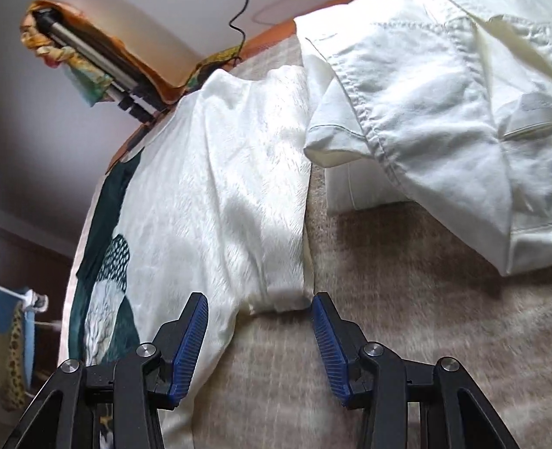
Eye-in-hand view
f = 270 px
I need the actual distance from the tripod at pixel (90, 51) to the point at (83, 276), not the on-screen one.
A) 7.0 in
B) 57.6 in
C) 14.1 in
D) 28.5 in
C
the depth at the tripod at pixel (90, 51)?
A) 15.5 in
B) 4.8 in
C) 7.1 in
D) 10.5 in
D
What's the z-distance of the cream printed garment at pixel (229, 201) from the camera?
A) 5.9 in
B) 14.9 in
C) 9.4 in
A
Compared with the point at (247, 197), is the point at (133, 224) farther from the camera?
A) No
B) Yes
B
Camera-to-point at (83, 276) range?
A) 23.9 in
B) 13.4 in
B
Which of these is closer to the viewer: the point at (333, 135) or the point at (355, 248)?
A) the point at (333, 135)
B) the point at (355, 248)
A
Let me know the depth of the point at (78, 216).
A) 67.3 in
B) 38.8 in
B
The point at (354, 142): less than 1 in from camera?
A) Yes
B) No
B
